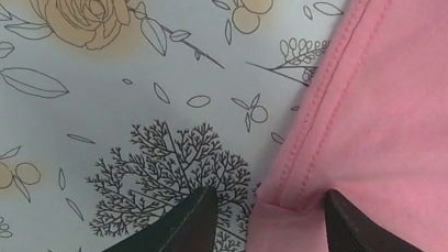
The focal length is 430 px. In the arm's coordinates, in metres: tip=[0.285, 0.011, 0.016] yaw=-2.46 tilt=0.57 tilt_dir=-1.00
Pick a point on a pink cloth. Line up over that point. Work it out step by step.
Pink cloth: pixel (437, 120)
Where the gripper would land: (267, 196)
Offset right in the image ≈ 0.057 m
Offset up in the image ≈ 0.027 m
Image right, in the arm's axes = (cos(yaw), sin(yaw)) = (cos(-2.46), sin(-2.46)) = (-0.777, -0.630)
Image up, in the arm's axes = (-sin(yaw), cos(yaw)) = (0.630, -0.777)
Move = offset right × image right + offset up × image up = 0.057 × (-0.777, -0.630) + 0.027 × (0.630, -0.777) = (-0.027, -0.057) m
New position = tip + move = (0.285, 0.011) + (-0.027, -0.057) = (0.258, -0.046) m
Distance to move = √((-0.027)² + (-0.057)²) = 0.063 m
Lined up before the move (within 0.02 m)? 0.063 ≥ 0.02, so no
